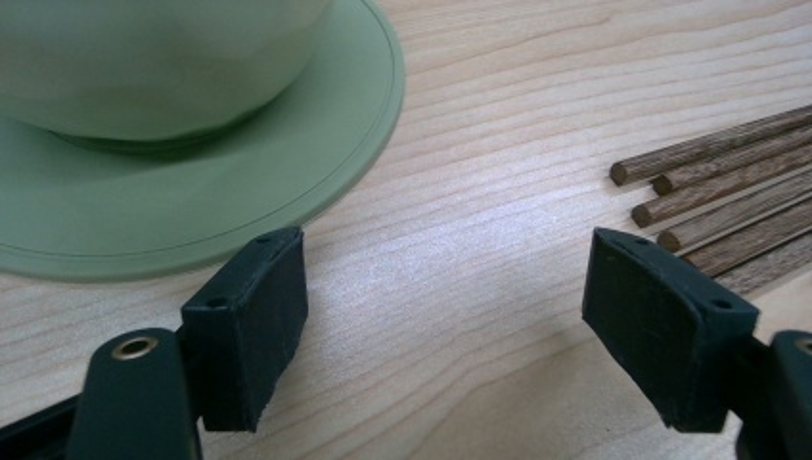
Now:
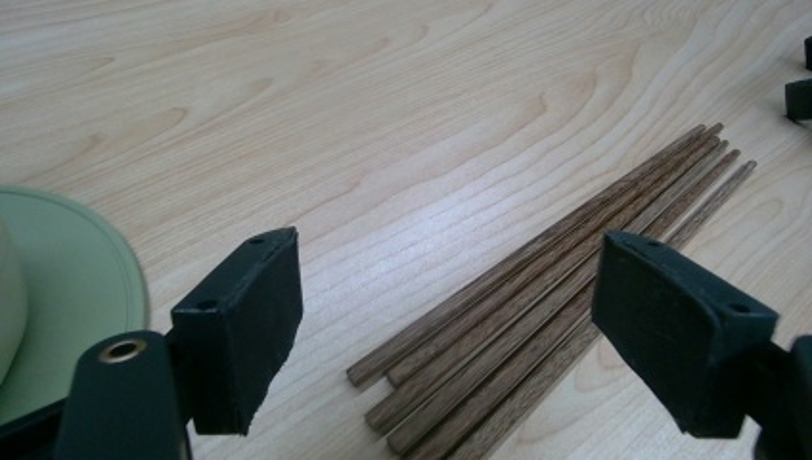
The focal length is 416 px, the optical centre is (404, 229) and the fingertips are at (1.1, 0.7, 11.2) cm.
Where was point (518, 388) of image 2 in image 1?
out of view
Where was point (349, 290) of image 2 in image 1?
[606, 104]
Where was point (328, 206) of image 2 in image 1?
[578, 31]
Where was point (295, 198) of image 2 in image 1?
[543, 18]
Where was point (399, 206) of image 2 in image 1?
[655, 46]
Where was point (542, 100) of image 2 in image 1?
out of view
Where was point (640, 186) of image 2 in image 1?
out of view
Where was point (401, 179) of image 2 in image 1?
[655, 24]
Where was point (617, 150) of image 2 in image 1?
out of view
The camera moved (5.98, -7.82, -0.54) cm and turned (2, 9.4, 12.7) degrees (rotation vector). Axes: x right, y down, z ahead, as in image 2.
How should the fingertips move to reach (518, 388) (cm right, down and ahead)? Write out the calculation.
In image 1: out of view, so can't triangulate
Estimated depth ~ 15.0 cm
Right of the camera = (x - centre x) * depth / focal length = (518 - 404) * 15.0 / 416 = 4.1 cm
Down from the camera = (y - centre y) * depth / focal length = (388 - 229) * 15.0 / 416 = 5.7 cm
From the fingertips = (right, down, depth) - fingertips = (4.1, 5.7, 15.0) - (1.1, 0.7, 11.2) = (3.0, 5.0, 3.8) cm
Between the fingers? no
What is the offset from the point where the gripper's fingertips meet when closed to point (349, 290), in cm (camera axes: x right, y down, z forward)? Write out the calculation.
In image 1: (606, 104)
Lens distortion: small
With the camera's turn undone = (606, 104) rotated by (-2, -9.4, -12.7) degrees = (498, 95)
Parallax in y = 95 - 290 = -195 px
Pixels from centre = 95 - 229 = -134 px
Depth = (focal length * move down - pixels from centre * move ahead) / parallax = (416 * (-7.82) - (-134) * (-0.54)) / (-195) = (-3253.12 - 72.36) / (-195) = -3325.48 / (-195) = 17.1 cm
Right of the camera = (x - centre x) * depth / focal length = (349 - 404) * 17.1 / 416 = -2.3 cm
Down from the camera = (y - centre y) * depth / focal length = (290 - 229) * 17.1 / 416 = 2.5 cm
From the fingertips = (right, down, depth) - fingertips = (-2.3, 2.5, 17.1) - (1.1, 0.7, 11.2) = (-3.4, 1.8, 5.9) cm
Between the fingers? no
